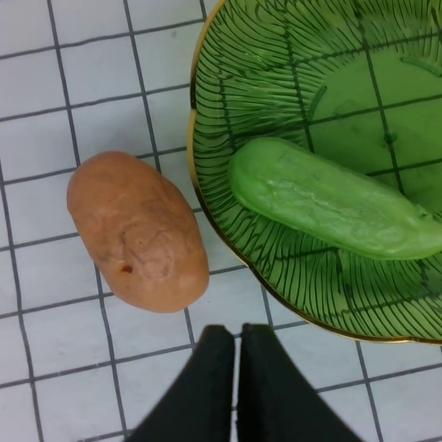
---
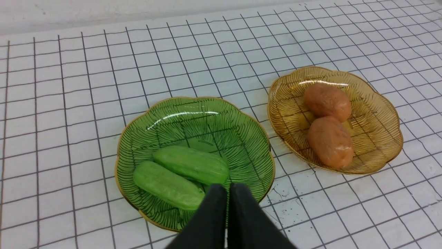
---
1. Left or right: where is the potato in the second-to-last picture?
left
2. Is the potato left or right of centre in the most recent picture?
right
